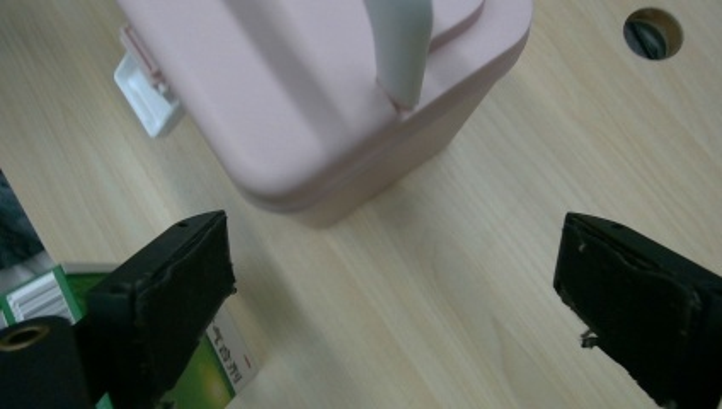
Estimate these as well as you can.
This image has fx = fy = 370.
Prompt: Distance from camera to the point at (704,208): does it exceed 0.1m? Return a boolean.
Response: true

Prompt: How far apart, point to point, are the point at (482,218) and the box at pixel (324,94)?
Response: 0.190m

Prompt: Which one is farther, camera-wise: the box at pixel (324,94) or the point at (336,321)?
Response: the point at (336,321)

Prompt: Find the distance between the point at (545,271) and the camera.
Response: 0.283m

Prompt: What's the z-distance of the point at (235,87) from the camera?
Response: 0.147m

Prompt: Distance from the point at (336,321) to the point at (235,87)?
Response: 0.193m

Prompt: Estimate how far from the lens the point at (288,188) is.
Response: 0.147m

